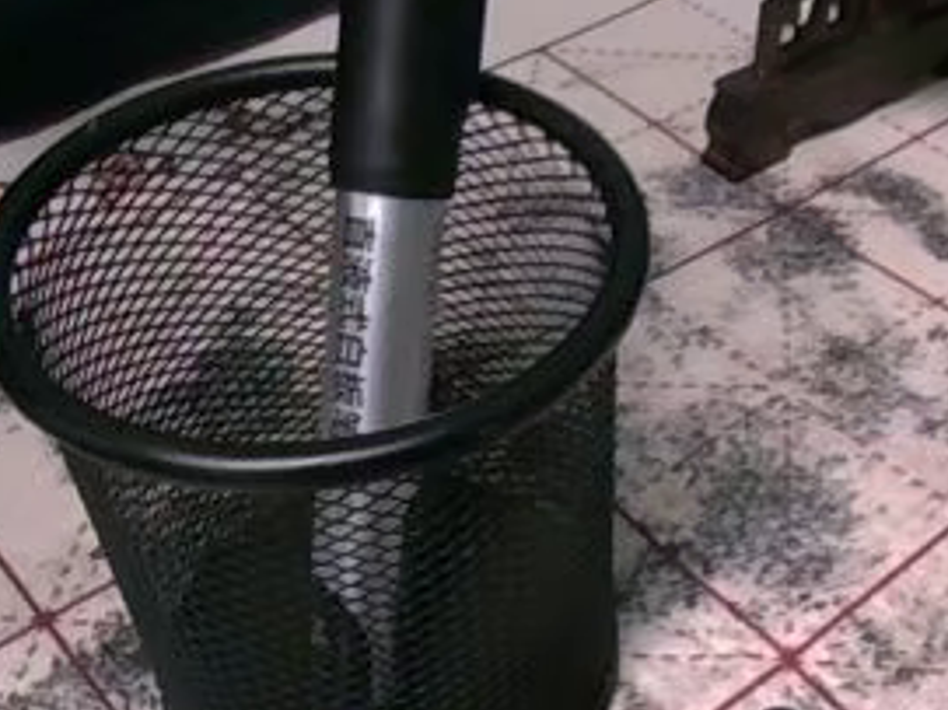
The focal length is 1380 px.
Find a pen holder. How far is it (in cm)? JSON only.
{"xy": [152, 264], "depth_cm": 21.7}
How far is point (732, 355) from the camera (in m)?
0.306
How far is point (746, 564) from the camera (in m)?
0.268
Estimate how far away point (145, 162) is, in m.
0.207
